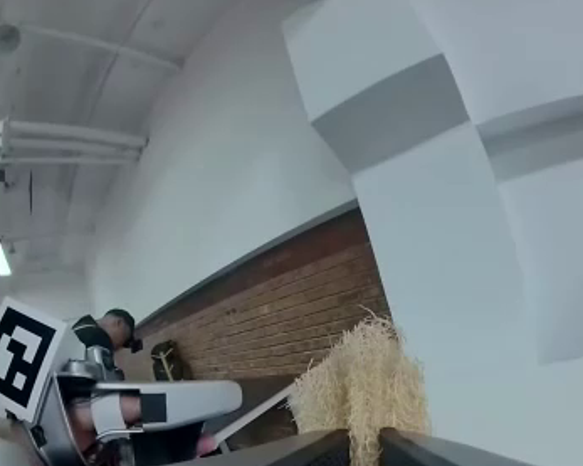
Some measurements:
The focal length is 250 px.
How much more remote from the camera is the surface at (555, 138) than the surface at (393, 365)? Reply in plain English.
Taking the surface at (393, 365) as the reference, the surface at (555, 138) is farther away by 45.1 cm.
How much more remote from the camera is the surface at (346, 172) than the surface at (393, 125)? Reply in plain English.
Taking the surface at (393, 125) as the reference, the surface at (346, 172) is farther away by 21.7 cm.
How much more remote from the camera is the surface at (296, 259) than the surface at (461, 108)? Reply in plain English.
Taking the surface at (461, 108) as the reference, the surface at (296, 259) is farther away by 62.2 cm.
